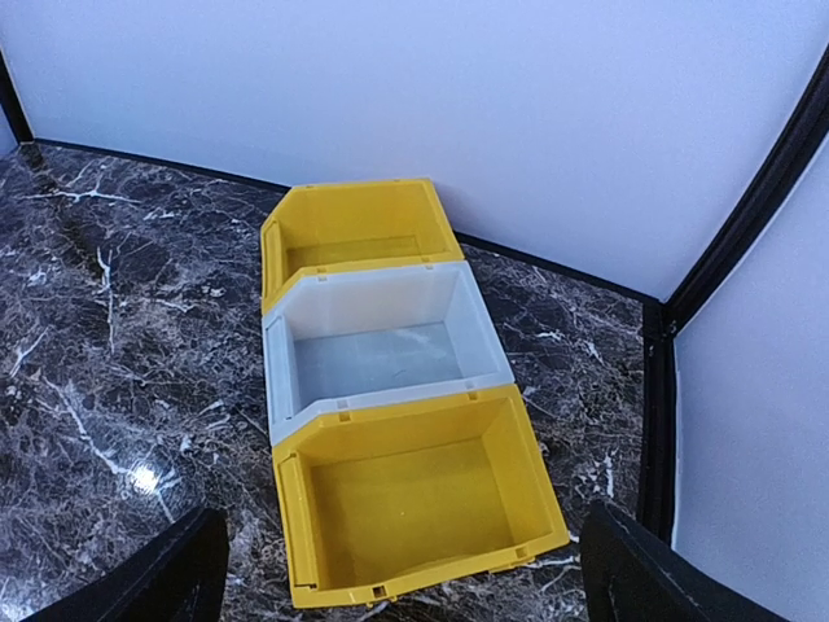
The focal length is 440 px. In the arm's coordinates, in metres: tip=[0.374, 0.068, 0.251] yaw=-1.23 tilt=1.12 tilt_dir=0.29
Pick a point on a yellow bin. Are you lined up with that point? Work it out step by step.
Yellow bin: pixel (404, 498)
Going straight down, the gripper lands at: (373, 581)
Gap right in the image ~ 0.026 m
Gap up in the image ~ 0.070 m
Image right, in the arm's axes = (cos(yaw), sin(yaw)) = (cos(-1.23), sin(-1.23)) = (0.334, -0.942)
Image up, in the arm's axes = (-sin(yaw), cos(yaw)) = (0.942, 0.334)
Move = gap right * image right + gap up * image up = 0.026 * (0.334, -0.942) + 0.070 * (0.942, 0.334) = (0.075, -0.001) m
Goal = tip + move = (0.374, 0.068) + (0.075, -0.001) = (0.449, 0.067) m
Length of the move = sqrt(0.075**2 + (-0.001)**2) = 0.075 m
Lined up (within 0.02 m)? 0.075 >= 0.02, so no
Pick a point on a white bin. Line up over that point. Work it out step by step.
White bin: pixel (393, 336)
Going straight down, the gripper lands at: (373, 581)
Gap right in the image ~ 0.014 m
Gap up in the image ~ 0.222 m
Image right, in the arm's axes = (cos(yaw), sin(yaw)) = (cos(-1.23), sin(-1.23)) = (0.334, -0.942)
Image up, in the arm's axes = (-sin(yaw), cos(yaw)) = (0.942, 0.334)
Move = gap right * image right + gap up * image up = 0.014 * (0.334, -0.942) + 0.222 * (0.942, 0.334) = (0.214, 0.061) m
Goal = tip + move = (0.374, 0.068) + (0.214, 0.061) = (0.588, 0.129) m
Length of the move = sqrt(0.214**2 + 0.061**2) = 0.223 m
Already lined up (within 0.02 m)? 0.223 >= 0.02, so no
